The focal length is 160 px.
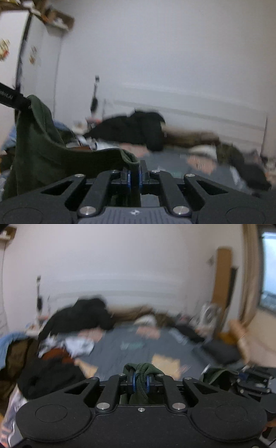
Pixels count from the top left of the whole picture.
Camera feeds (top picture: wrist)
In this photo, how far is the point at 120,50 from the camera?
6.015ft

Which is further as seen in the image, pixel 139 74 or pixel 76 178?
pixel 139 74

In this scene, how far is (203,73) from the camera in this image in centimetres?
152.0

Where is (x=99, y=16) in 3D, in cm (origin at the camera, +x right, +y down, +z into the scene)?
(-52.1, -135.1, 190.9)

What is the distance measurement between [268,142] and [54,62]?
301.2 centimetres

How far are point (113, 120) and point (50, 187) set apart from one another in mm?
1463

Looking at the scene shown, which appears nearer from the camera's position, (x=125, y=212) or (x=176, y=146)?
(x=125, y=212)

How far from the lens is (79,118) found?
208.8 cm

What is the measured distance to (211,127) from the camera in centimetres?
146.1

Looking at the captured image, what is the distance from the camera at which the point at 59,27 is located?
1.965 m

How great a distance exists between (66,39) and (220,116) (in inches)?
92.67

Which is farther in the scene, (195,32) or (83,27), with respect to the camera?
(83,27)

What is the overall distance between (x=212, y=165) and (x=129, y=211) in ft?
3.932

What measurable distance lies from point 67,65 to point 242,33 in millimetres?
2326

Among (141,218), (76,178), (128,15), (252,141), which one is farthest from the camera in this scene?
(128,15)

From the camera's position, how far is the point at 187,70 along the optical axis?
1.574 m

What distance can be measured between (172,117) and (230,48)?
1005mm

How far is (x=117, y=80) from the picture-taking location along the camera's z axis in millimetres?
1860

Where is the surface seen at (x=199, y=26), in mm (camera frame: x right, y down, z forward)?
(682, -966, 1498)

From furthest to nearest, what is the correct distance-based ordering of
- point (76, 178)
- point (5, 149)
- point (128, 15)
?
point (128, 15)
point (5, 149)
point (76, 178)

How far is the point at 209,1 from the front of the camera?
1417 mm

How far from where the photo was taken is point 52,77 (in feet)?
7.067

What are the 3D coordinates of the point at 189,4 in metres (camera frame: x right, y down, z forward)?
(0.604, -1.303, 1.508)
